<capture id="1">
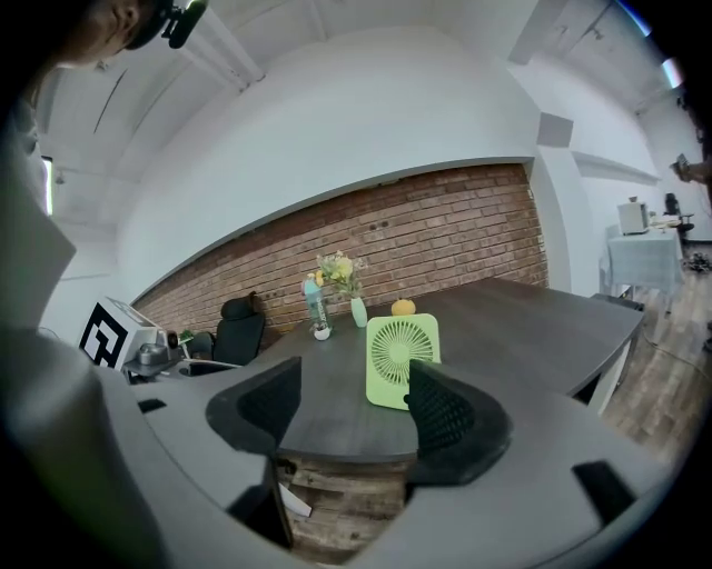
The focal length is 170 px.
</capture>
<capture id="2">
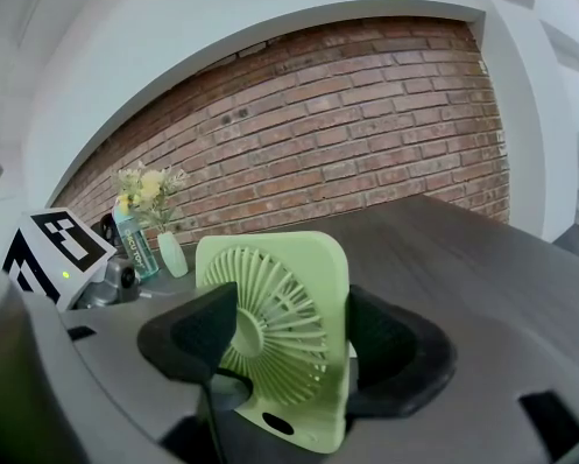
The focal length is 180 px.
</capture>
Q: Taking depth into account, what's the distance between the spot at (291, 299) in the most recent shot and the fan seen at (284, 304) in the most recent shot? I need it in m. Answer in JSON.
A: {"value_m": 0.006}
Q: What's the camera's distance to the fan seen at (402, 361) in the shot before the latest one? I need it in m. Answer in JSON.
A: {"value_m": 0.262}
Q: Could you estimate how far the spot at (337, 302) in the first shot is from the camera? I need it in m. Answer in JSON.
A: {"value_m": 0.995}
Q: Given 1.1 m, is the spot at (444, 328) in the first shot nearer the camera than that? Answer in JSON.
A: {"value": true}
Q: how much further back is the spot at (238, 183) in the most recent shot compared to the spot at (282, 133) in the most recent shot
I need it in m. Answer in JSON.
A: {"value_m": 0.088}
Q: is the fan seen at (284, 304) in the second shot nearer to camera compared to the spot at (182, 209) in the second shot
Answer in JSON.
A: {"value": true}
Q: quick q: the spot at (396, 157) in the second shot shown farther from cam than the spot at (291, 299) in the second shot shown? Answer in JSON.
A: {"value": true}
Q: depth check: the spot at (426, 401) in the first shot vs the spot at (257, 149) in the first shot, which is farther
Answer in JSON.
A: {"value": "spot at (257, 149) in the first shot"}
